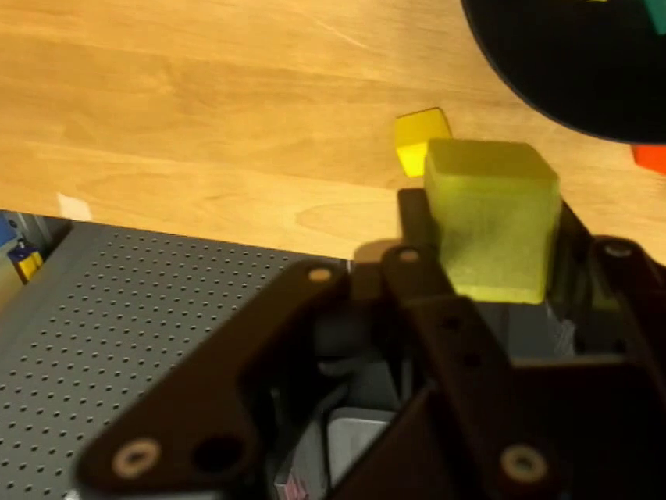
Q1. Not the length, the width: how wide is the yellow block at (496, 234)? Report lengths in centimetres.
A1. 3.1

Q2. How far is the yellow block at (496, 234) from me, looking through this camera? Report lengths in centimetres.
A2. 14.2

